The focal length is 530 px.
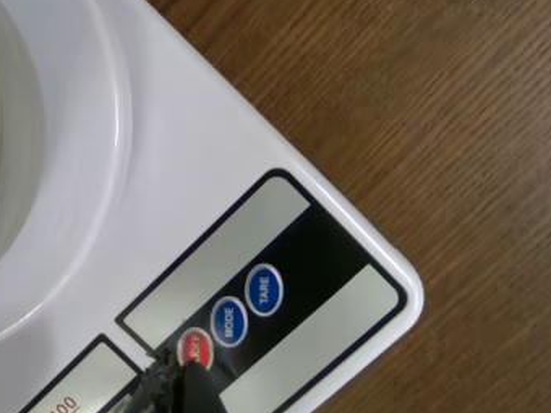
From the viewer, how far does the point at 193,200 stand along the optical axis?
0.151m

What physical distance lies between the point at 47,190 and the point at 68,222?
0.42 inches

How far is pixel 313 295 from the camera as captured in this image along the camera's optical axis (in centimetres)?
15.7

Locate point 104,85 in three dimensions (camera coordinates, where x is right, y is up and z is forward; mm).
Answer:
(-47, 33, 139)

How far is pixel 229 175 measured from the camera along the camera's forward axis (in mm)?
150

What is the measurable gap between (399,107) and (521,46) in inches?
1.51

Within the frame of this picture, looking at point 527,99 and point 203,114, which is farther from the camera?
point 527,99

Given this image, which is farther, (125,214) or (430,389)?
(430,389)

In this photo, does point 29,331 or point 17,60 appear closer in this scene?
point 17,60

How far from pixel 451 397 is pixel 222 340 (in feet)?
0.247

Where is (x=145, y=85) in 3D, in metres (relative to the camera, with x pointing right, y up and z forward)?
(-0.038, 0.035, 0.148)

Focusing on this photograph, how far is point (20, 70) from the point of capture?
0.110 m

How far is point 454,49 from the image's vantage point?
0.170m

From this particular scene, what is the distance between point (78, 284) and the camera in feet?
0.497

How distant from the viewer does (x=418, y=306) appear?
160 millimetres

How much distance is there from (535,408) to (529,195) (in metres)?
0.066

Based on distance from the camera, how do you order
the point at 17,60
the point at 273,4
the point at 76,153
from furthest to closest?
the point at 273,4, the point at 76,153, the point at 17,60

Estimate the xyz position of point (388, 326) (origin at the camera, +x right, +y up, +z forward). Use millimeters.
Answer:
(32, -35, 160)

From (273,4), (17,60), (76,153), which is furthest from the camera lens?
(273,4)

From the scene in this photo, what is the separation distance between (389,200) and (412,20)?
0.182ft

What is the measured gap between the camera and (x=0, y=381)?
0.509ft

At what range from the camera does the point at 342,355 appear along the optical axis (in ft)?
0.526

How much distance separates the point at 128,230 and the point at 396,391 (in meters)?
0.099
